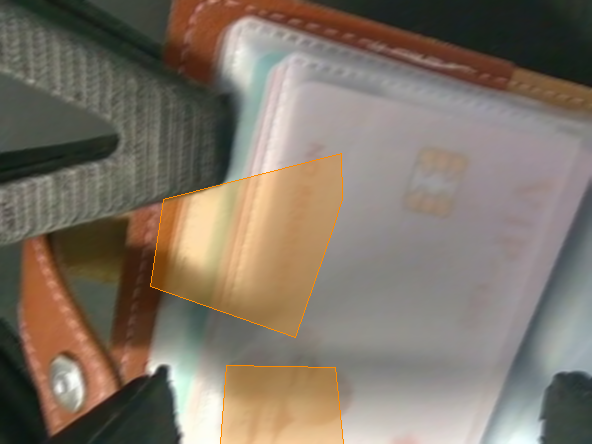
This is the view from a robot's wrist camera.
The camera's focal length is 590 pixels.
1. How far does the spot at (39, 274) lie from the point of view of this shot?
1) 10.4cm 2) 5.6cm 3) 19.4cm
1
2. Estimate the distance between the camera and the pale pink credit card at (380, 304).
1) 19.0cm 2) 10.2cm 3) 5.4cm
2
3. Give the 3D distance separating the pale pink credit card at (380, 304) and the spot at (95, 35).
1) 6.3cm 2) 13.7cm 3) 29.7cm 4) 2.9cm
1
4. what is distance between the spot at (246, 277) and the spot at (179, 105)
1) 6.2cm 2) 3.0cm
2
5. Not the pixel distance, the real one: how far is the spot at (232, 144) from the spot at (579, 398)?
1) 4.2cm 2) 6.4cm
2
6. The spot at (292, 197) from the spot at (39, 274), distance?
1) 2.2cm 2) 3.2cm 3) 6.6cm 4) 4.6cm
4
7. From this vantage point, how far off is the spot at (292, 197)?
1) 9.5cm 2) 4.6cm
1
